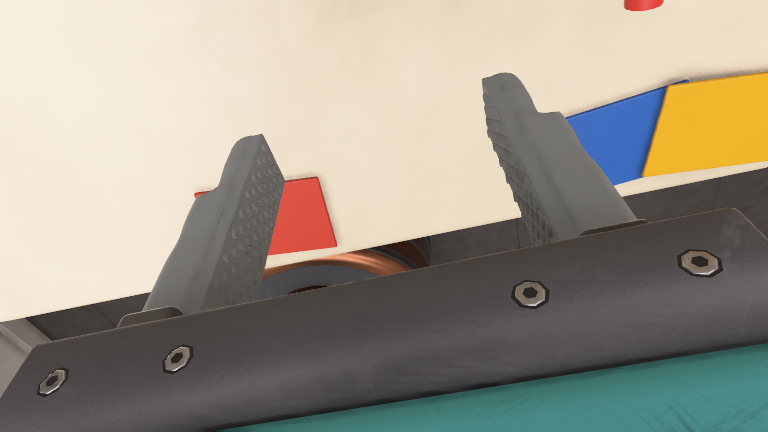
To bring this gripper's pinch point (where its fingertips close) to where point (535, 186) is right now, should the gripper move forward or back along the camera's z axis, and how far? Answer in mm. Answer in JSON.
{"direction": "back", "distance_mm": 55}

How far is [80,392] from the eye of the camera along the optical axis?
6.6 cm

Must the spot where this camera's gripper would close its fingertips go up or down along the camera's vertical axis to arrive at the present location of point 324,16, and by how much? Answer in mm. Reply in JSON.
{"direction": "up", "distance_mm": 136}

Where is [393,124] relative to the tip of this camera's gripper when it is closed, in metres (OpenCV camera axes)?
(0.012, -0.061, 0.289)

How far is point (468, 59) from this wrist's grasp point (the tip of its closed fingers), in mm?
284

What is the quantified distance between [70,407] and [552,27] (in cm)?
41.5

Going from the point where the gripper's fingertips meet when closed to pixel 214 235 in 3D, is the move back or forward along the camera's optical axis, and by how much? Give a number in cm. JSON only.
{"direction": "back", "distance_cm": 3.9}

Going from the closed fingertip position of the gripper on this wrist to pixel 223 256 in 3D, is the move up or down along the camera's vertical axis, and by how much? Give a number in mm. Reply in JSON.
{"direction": "down", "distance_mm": 37}

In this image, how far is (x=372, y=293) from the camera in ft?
0.218

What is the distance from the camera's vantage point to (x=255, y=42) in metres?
0.387

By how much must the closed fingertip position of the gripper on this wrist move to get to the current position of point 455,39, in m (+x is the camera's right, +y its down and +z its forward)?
(0.063, -0.123, 0.239)

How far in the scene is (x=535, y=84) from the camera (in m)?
0.417

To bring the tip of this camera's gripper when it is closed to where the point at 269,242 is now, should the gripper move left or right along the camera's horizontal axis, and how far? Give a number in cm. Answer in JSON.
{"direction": "left", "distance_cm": 3.1}

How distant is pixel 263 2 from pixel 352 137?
0.460ft

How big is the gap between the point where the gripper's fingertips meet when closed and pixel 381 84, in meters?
0.279

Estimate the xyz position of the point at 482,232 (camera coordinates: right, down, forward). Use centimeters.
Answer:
(34.7, 5.8, 161.3)

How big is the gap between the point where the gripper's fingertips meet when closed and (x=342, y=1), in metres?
0.264

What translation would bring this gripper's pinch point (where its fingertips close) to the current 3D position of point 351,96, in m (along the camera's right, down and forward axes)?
(-0.027, -0.082, 0.270)

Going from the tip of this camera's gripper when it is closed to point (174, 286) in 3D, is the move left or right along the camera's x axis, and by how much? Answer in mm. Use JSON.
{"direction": "left", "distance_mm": 43}

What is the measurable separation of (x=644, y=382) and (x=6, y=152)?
569 mm
